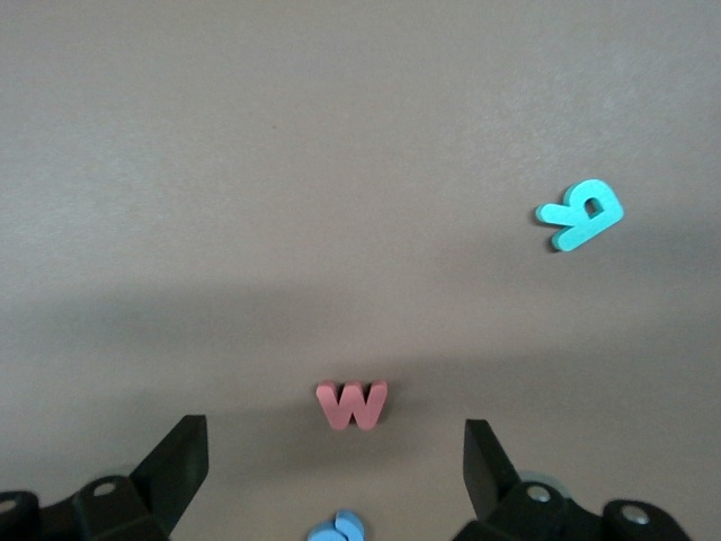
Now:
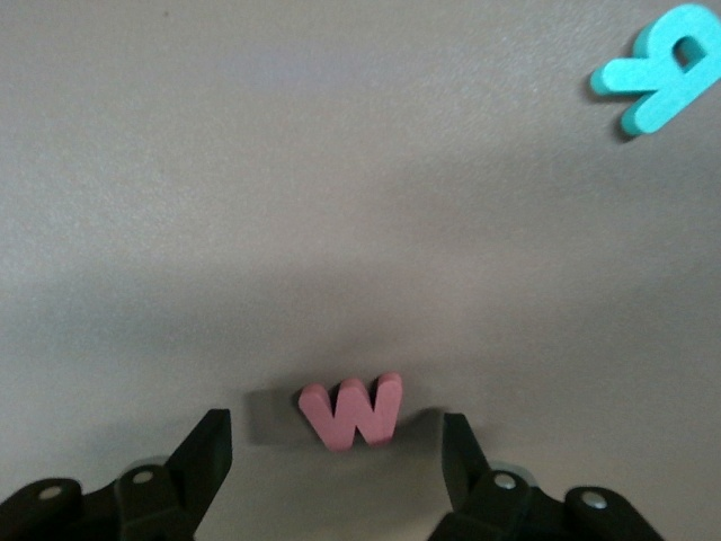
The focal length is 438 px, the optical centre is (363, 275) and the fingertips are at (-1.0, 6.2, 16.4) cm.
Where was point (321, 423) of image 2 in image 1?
[329, 407]
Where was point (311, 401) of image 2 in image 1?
[324, 392]
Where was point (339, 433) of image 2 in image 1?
[340, 416]
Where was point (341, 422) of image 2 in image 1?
[343, 409]
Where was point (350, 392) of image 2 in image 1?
[352, 389]
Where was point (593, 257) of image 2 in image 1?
[525, 322]
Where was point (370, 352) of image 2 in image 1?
[368, 364]
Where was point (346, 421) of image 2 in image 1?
[346, 408]
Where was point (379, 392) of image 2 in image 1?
[371, 392]
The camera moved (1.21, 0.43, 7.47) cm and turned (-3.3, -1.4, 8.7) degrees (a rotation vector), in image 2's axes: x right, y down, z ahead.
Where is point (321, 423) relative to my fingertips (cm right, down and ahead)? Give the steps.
Match in image 1: (329, 407)
Lens distortion: small
Without the rotation = (329, 407) rotated by (3.3, 1.4, -8.7) degrees = (358, 383)
Parallax in y = 383 - 423 = -40 px
Pixels from centre = 383 - 275 = 108 px
Depth = (focal length * move down - pixels from centre * move ahead) / parallax = (438 * 0.43 - 108 * 7.47) / (-40) = (188.34 - 806.76) / (-40) = -618.42 / (-40) = 15.5 cm
Right of the camera = (x - centre x) * depth / focal length = (321 - 363) * 15.5 / 438 = -1.5 cm
Down from the camera = (y - centre y) * depth / focal length = (423 - 275) * 15.5 / 438 = 5.2 cm
Offset = (right, down, depth) - fingertips = (-1.5, 5.2, 15.5) - (-1.0, 6.2, 16.4) = (-0.5, -1.0, -0.9) cm
Between the fingers? maybe
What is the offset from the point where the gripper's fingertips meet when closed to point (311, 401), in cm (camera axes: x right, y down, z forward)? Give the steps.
Match in image 1: (324, 392)
Lens distortion: small
Without the rotation = (324, 392) rotated by (3.3, 1.4, -8.7) degrees = (351, 369)
Parallax in x = 351 - 311 = 40 px
Pixels from centre = 351 - 363 = -12 px
Depth = (focal length * move right - pixels from centre * move ahead) / parallax = (438 * 1.21 - (-12) * 7.47) / 40 = (529.98 - (-89.64)) / 40 = 619.62 / 40 = 15.5 cm
Right of the camera = (x - centre x) * depth / focal length = (311 - 363) * 15.5 / 438 = -1.8 cm
Down from the camera = (y - centre y) * depth / focal length = (401 - 275) * 15.5 / 438 = 4.5 cm
Offset = (right, down, depth) - fingertips = (-1.8, 4.5, 15.5) - (-1.0, 6.2, 16.4) = (-0.8, -1.7, -0.9) cm
Between the fingers? no
